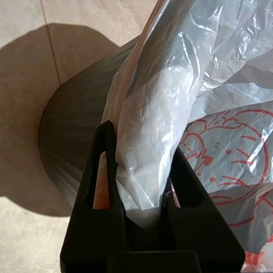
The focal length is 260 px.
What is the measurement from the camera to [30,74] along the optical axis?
1.141 feet

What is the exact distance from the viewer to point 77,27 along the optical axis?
0.383 metres

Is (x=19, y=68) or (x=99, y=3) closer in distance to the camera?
(x=19, y=68)

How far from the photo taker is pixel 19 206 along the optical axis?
351 millimetres

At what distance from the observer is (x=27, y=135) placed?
35.1 cm

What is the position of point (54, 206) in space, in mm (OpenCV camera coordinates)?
(-123, 104, 381)

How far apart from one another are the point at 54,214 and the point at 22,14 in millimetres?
284

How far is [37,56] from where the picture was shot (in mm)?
351

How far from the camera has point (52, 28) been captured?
1.187ft

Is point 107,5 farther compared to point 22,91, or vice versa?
point 107,5

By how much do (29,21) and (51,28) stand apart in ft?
0.101

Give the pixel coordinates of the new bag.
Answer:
(253, 153)

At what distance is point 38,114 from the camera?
35.8 centimetres

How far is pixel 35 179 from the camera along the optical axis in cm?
36.2

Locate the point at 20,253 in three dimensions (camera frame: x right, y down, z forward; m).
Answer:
(-0.165, 0.167, 0.355)

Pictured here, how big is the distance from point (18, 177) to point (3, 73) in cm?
14.0

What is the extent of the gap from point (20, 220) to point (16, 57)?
22.5cm
